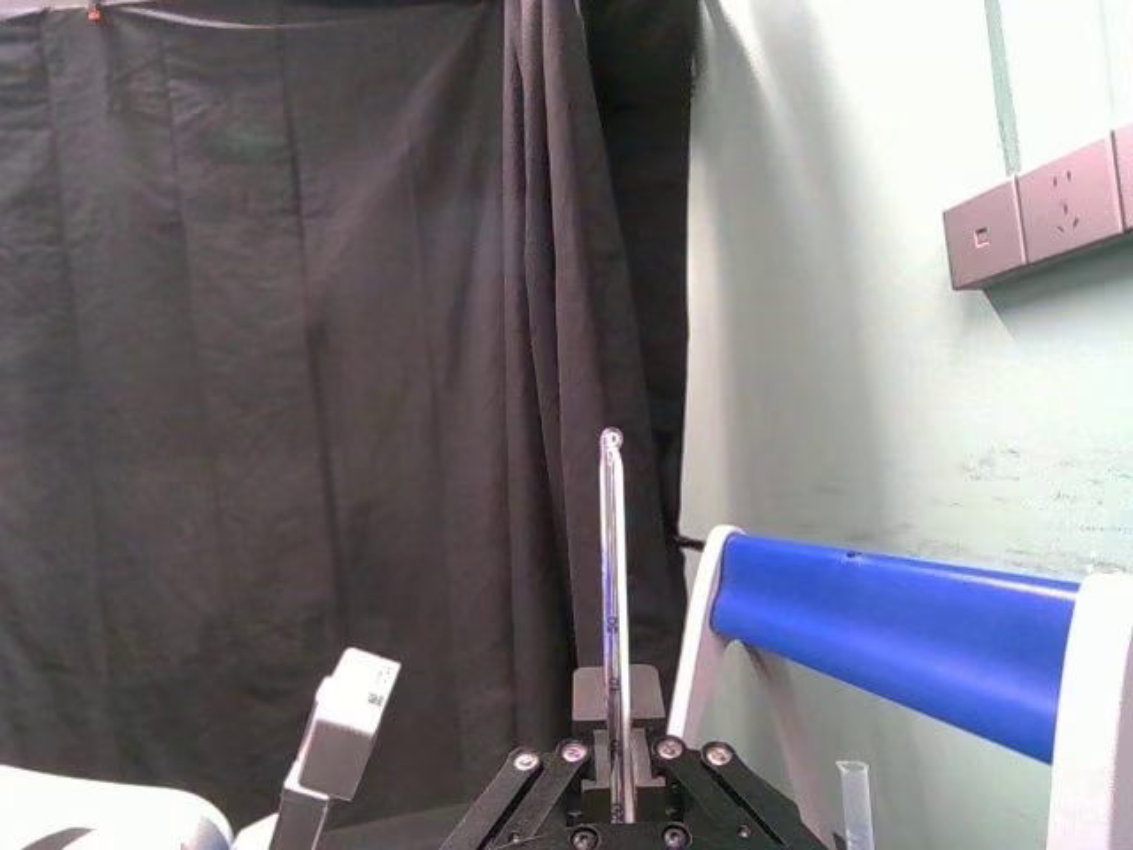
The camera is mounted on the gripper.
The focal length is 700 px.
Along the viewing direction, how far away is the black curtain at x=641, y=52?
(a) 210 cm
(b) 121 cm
b
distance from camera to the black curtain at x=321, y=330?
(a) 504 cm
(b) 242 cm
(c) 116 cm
c
